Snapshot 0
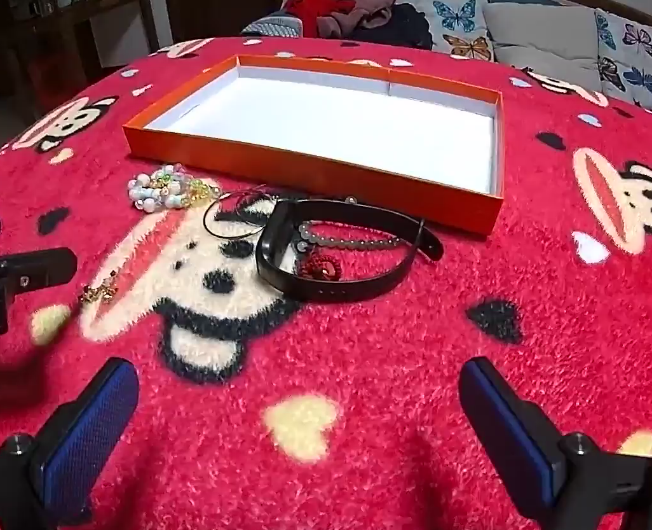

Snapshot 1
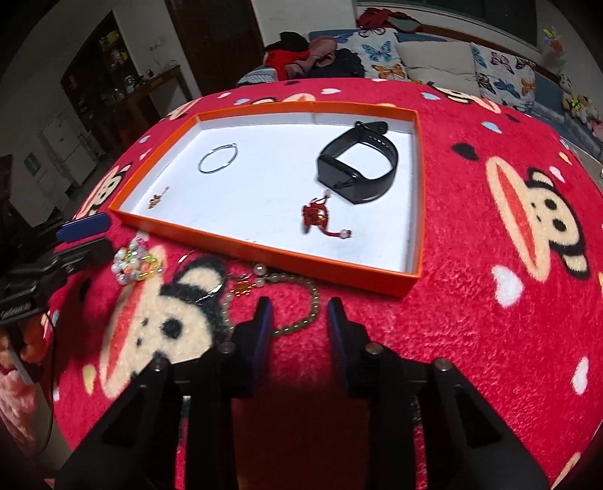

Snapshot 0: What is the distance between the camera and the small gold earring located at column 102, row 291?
203 millimeters or so.
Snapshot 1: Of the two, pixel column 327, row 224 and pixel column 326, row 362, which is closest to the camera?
The closer one is pixel column 326, row 362.
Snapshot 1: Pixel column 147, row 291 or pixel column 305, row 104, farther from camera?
Pixel column 305, row 104, I'd say.
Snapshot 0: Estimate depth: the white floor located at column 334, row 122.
The camera is 331 millimeters from the white floor located at column 334, row 122.
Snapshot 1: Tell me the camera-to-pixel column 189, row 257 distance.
The depth is 169 millimeters.
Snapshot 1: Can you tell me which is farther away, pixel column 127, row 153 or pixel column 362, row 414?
Pixel column 127, row 153 is more distant.
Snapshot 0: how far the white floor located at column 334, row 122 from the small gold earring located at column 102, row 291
They're about 237 millimeters apart.
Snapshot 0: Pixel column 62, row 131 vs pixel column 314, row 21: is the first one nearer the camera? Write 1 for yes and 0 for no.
1
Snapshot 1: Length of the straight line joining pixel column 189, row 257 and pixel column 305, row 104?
They're about 203 millimeters apart.
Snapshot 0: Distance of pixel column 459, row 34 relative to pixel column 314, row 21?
Close to 661 millimeters.
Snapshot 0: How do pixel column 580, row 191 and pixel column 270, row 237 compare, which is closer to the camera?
Looks like pixel column 270, row 237.
